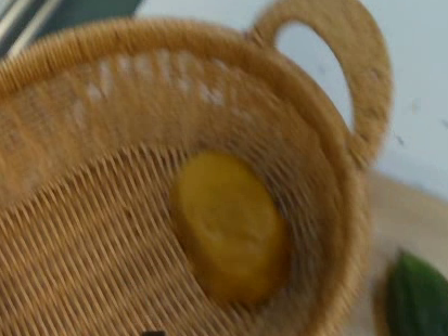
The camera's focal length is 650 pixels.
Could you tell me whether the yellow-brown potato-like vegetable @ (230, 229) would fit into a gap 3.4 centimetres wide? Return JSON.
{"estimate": false}
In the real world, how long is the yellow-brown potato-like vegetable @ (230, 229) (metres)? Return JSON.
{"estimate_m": 0.095}
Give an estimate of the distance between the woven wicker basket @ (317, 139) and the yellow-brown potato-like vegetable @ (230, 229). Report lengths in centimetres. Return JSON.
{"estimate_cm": 6.7}
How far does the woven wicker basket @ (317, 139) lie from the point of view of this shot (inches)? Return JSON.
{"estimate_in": 13.9}
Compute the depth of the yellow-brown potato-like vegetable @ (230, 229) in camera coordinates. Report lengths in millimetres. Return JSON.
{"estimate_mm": 356}
